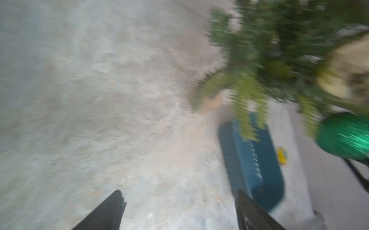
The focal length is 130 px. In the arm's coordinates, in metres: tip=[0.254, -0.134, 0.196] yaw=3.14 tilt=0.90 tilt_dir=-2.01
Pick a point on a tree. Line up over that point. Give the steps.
Tree: at (260, 49)
Spot straight below the gripper: (134, 176)
Offset right in the image ≈ 0.102 m
Offset up in the image ≈ 0.150 m
Image right, in the arm's axes = (cos(yaw), sin(yaw)) = (cos(3.14), sin(3.14)) = (-1.000, 0.002)
Image up, in the arm's axes = (-sin(yaw), cos(yaw)) = (-0.002, -1.000)
Move = offset right × image right + offset up × image up = 0.102 × (-1.000, 0.002) + 0.150 × (-0.002, -1.000) = (-0.102, -0.150) m
New position = tip + move = (0.254, -0.134) + (-0.102, -0.150) = (0.152, -0.284) m
Distance to move = √((-0.102)² + (-0.150)²) = 0.181 m
Lined up to begin with (within 0.02 m)? 0.181 ≥ 0.02, so no
